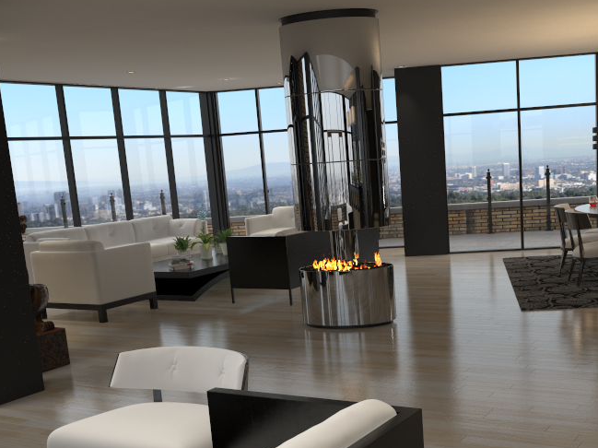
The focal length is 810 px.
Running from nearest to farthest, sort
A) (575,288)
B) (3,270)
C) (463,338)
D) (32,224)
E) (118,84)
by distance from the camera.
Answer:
(3,270) → (463,338) → (575,288) → (32,224) → (118,84)

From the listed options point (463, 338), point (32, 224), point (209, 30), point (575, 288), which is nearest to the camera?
point (463, 338)

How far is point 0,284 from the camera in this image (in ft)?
18.9

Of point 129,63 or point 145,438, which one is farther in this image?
point 129,63

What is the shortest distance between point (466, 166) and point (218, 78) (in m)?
3.79

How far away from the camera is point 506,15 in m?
7.85

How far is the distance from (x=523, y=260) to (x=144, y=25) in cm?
586

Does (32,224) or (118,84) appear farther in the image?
(118,84)

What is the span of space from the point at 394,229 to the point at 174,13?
735 centimetres

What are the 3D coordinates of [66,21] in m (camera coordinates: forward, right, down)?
(6.95, -1.85, -1.60)

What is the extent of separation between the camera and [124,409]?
3730mm

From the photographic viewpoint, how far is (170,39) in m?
8.15

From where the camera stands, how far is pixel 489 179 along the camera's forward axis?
11.9 m

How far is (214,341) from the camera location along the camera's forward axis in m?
7.22

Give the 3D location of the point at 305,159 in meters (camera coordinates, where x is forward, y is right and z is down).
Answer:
(7.27, 0.06, -0.56)

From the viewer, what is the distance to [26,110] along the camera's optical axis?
11.0m

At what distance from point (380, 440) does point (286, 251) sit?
6527 millimetres

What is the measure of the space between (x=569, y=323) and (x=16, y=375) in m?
4.41

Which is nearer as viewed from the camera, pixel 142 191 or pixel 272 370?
pixel 272 370

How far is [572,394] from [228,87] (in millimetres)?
9505

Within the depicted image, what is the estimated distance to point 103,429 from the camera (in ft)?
11.4

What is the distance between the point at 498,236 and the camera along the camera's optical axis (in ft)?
39.3

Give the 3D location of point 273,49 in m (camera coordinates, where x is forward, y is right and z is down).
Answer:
(9.27, -0.27, -1.90)
